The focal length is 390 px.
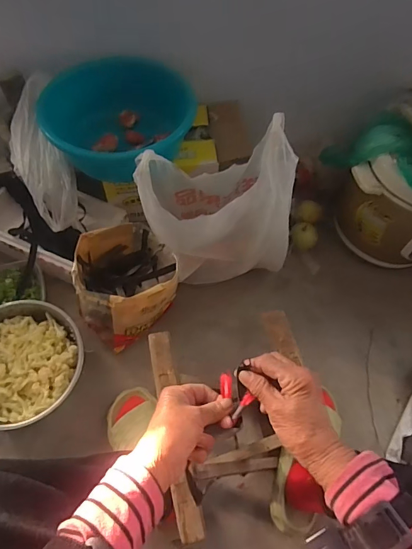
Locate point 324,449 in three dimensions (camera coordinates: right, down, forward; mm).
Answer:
(114, 168, 377)

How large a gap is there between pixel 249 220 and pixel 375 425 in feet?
1.602

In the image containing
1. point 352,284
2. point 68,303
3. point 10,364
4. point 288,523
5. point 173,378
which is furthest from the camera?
point 352,284

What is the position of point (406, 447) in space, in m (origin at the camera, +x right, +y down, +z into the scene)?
(0.392, 0.340, 0.773)

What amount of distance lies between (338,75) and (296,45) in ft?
0.405

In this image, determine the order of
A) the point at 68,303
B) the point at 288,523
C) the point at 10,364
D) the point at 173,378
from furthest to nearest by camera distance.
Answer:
the point at 68,303 > the point at 10,364 > the point at 288,523 > the point at 173,378

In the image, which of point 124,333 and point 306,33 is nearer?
point 124,333

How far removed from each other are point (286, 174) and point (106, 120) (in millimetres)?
465

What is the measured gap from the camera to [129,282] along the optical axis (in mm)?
744

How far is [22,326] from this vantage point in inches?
31.29

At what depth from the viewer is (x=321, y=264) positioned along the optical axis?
104.5 centimetres

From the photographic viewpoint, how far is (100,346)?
825mm

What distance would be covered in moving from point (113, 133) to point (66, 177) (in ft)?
0.545

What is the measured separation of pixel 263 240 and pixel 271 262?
0.270ft

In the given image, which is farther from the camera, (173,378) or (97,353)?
(97,353)

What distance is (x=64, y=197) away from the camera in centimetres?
83.1

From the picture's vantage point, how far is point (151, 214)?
0.697 m

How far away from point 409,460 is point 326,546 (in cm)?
52.1

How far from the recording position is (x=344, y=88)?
0.940 metres

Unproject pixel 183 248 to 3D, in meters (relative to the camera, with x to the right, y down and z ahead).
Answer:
(-0.047, -0.053, 0.806)

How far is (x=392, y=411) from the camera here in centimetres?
81.0

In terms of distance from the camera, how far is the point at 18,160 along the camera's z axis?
0.838 metres

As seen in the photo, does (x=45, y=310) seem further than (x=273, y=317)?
Yes
